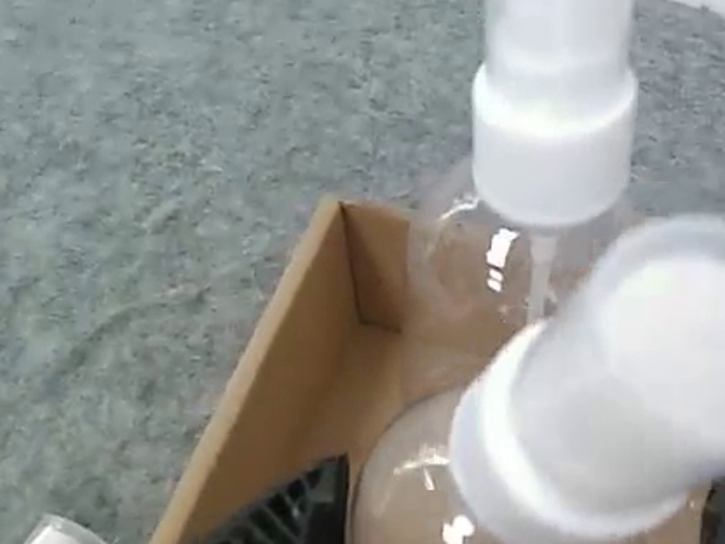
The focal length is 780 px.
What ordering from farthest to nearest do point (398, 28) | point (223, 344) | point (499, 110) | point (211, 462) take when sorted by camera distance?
point (398, 28) → point (223, 344) → point (211, 462) → point (499, 110)

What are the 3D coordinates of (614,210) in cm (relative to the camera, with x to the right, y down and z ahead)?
(3.9, -1.0, 12.1)

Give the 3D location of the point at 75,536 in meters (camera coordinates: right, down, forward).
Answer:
(-0.067, 0.062, 0.188)

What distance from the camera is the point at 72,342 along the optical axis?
0.768ft

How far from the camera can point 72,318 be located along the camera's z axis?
0.239 metres

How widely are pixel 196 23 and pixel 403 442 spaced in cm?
25.3

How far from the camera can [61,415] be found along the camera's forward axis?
8.67 inches

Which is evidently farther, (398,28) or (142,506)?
(398,28)

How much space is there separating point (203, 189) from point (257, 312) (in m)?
0.054

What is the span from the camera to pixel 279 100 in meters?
0.295

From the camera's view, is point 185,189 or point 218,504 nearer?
point 218,504

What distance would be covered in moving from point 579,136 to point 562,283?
3.1 cm

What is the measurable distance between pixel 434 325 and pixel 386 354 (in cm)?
7.7

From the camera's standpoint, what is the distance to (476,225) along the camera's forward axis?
0.131 meters

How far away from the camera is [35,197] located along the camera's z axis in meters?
0.268

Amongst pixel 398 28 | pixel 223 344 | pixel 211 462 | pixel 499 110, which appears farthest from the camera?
pixel 398 28

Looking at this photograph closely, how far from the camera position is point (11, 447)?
0.706ft

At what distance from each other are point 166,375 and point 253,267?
0.044 meters

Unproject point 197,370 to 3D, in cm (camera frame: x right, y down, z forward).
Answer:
(-4.7, 2.8, 22.8)

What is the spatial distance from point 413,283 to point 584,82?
0.188 ft

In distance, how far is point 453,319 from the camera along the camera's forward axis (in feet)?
0.479

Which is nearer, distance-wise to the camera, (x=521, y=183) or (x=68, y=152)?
(x=521, y=183)

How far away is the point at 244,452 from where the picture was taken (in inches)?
6.58
